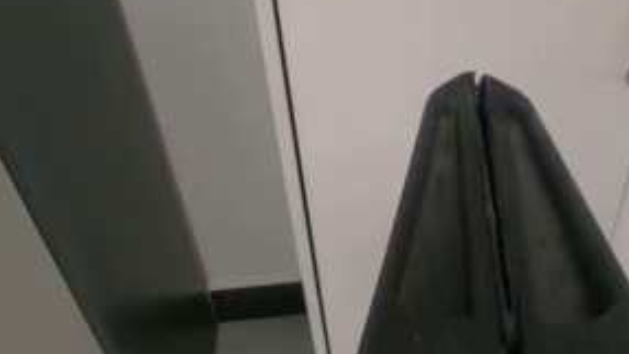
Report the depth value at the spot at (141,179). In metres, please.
0.805m.

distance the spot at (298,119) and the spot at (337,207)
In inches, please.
3.7in.

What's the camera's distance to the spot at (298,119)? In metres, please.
0.486m.

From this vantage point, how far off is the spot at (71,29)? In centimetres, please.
63.2cm.

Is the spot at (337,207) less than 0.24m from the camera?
Nope.

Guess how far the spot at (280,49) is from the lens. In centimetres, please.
44.3cm.

